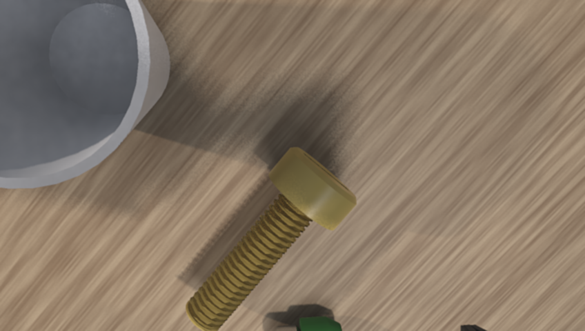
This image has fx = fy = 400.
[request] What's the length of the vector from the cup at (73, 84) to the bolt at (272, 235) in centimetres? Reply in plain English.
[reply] The straight-line distance between the cup at (73, 84) and the bolt at (272, 235) is 10.8 centimetres.
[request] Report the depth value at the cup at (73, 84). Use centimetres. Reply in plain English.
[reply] The cup at (73, 84) has a depth from the camera of 17.4 centimetres.
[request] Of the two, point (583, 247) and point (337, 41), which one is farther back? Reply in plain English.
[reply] When point (583, 247) and point (337, 41) are compared by camera distance, the farther is point (583, 247).
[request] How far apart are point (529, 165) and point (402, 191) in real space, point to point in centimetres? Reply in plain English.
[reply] The distance from point (529, 165) to point (402, 191) is 6.6 centimetres.
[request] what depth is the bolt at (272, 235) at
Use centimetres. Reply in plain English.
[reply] The bolt at (272, 235) lies at roughly 17.2 centimetres from the camera.
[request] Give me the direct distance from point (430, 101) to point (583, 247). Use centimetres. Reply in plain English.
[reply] A string stretched from point (430, 101) to point (583, 247) would measure 12.0 centimetres.
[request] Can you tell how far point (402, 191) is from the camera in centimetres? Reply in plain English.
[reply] The camera depth at point (402, 191) is 20.0 centimetres.
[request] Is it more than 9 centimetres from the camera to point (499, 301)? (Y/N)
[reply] Y.
